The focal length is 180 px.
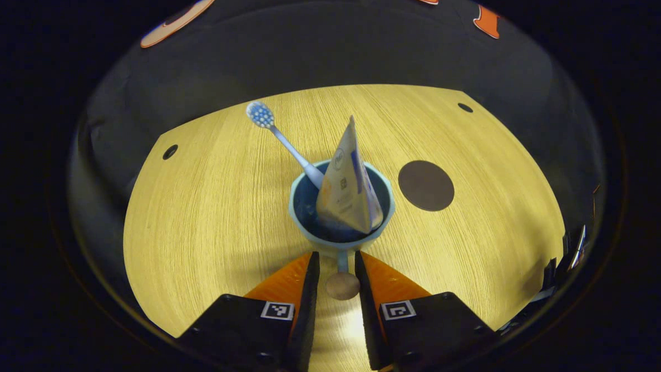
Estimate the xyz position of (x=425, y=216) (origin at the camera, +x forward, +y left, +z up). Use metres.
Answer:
(0.230, -0.138, -0.051)

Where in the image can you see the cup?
(314,234)

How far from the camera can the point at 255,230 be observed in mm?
240

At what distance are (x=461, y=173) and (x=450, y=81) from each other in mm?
422

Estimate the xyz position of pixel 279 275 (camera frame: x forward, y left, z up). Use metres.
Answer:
(0.111, 0.038, -0.074)

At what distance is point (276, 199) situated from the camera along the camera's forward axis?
26.5 centimetres

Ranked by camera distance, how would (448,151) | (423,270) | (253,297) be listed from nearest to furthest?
(253,297) < (423,270) < (448,151)

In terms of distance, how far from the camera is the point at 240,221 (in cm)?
24.8

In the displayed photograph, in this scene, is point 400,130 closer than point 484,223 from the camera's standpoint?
No

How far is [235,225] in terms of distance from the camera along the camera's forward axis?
245 mm

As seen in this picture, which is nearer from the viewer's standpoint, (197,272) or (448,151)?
(197,272)

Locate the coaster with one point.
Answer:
(426, 185)

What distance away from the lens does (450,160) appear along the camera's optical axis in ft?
0.952

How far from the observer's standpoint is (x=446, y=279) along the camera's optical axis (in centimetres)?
17.9

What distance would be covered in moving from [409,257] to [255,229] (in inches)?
8.75

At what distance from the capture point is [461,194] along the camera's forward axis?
0.823ft

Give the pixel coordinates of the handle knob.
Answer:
(342, 286)

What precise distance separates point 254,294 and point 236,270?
0.165m

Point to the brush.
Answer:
(280, 139)

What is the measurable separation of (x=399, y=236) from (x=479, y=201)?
0.610 feet

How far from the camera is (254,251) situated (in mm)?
222
